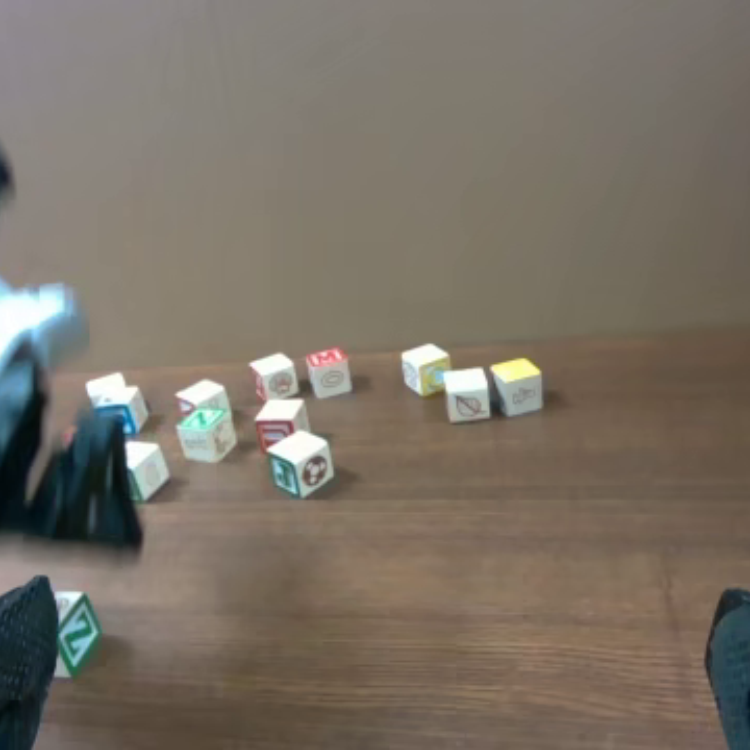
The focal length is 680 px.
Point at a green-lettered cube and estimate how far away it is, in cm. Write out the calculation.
Position in the image: (78, 621)
Endpoints: (78, 592), (78, 673)
Size in the image = 673 - 592 = 81 px
Physical size ~ 4.1 cm
Distance from the camera = focal length * physical size / size in the image = 680 * 4.1 / 81 = 34.4 cm
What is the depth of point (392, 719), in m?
0.288
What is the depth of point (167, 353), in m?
0.685
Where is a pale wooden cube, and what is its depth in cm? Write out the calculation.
Position in the image: (298, 455)
Endpoints: (285, 438), (315, 488)
Size in the image = sqrt((315 - 285)**2 + (488 - 438)**2) = 58 px
Physical size ~ 3.9 cm
Distance from the camera = focal length * physical size / size in the image = 680 * 3.9 / 58 = 45.7 cm
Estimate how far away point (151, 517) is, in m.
0.450
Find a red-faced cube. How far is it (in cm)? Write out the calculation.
Position in the image: (280, 417)
Endpoints: (257, 427), (306, 415)
Size in the image = sqrt((306 - 257)**2 + (427 - 415)**2) = 50 px
Physical size ~ 3.7 cm
Distance from the camera = focal length * physical size / size in the image = 680 * 3.7 / 50 = 50.3 cm
